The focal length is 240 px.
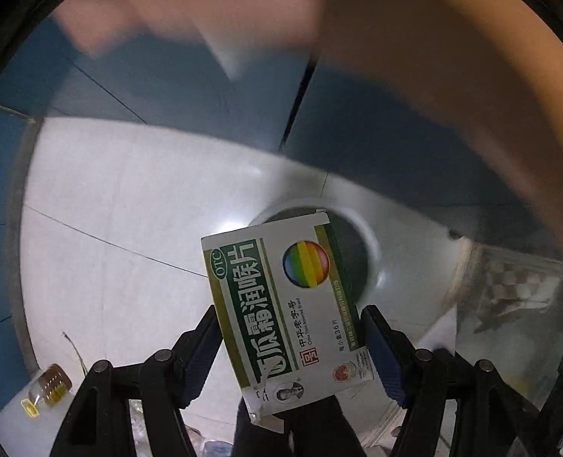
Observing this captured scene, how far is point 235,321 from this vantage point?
0.10m

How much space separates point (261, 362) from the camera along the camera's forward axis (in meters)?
0.09

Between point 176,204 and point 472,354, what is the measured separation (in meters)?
1.08

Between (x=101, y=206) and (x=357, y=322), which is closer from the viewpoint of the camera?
(x=357, y=322)

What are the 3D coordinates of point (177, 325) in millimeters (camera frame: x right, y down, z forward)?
(-310, 277, 594)

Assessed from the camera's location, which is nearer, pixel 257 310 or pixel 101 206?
pixel 257 310

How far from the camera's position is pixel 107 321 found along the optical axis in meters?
0.57

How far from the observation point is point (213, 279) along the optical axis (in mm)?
98

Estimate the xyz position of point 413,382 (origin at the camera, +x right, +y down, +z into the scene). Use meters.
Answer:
(0.043, 0.051, 0.056)

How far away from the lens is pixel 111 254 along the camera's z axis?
1.875ft

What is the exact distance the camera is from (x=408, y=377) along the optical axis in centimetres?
5.8

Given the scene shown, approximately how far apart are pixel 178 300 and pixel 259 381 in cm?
59.2

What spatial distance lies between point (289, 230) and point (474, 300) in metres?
0.93

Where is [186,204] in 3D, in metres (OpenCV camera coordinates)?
(-0.253, -0.066, 0.585)

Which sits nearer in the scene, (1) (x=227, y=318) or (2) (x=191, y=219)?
(1) (x=227, y=318)

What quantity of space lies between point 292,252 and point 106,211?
2.336 feet

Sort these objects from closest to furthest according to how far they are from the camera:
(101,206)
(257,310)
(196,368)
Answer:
(196,368), (257,310), (101,206)

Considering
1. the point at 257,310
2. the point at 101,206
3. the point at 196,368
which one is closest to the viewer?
the point at 196,368

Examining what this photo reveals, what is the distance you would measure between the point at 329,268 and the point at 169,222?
580mm

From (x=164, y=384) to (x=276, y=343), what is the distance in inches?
2.11

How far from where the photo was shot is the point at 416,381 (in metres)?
0.06

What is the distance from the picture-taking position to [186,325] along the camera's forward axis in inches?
23.48

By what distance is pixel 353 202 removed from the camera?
0.62 meters
